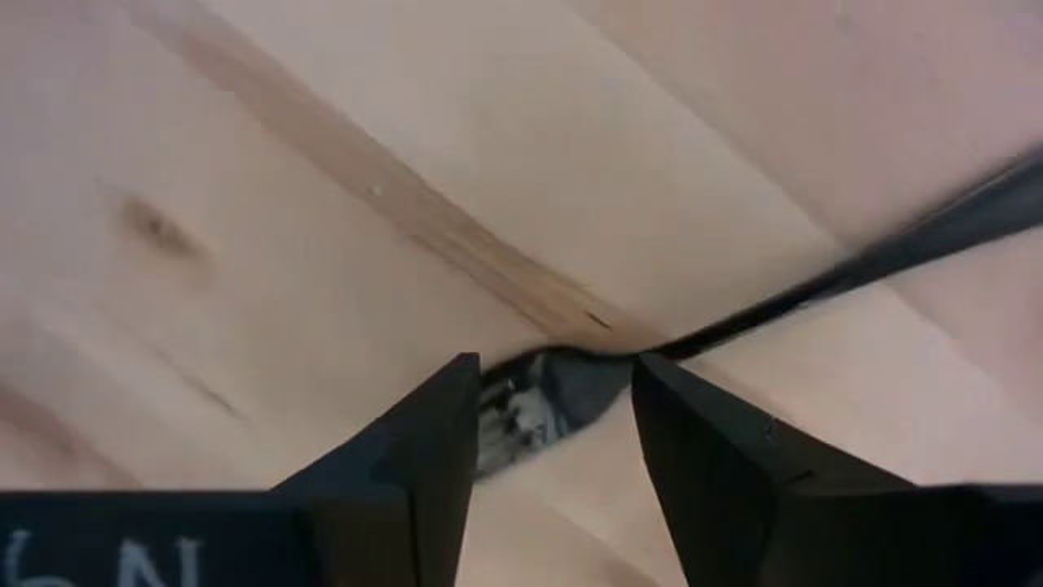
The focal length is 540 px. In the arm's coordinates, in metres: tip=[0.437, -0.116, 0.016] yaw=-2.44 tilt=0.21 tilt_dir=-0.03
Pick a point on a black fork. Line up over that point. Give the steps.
Black fork: pixel (561, 387)
Going straight down, the gripper lands at: (574, 360)
Gap right in the image ≈ -0.002 m
Gap up in the image ≈ -0.007 m
Image right, in the arm's axes = (cos(yaw), sin(yaw)) = (cos(-2.44), sin(-2.44)) = (-0.764, -0.645)
Image up, in the arm's axes = (-sin(yaw), cos(yaw)) = (0.645, -0.764)
Move = gap right × image right + gap up × image up = -0.002 × (-0.764, -0.645) + (-0.007) × (0.645, -0.764) = (-0.003, 0.007) m
Goal = tip + move = (0.437, -0.116) + (-0.003, 0.007) = (0.434, -0.109) m
Distance to move = √((-0.003)² + 0.007²) = 0.008 m
Lined up before moving (within 0.02 m)? 0.008 < 0.02, so yes
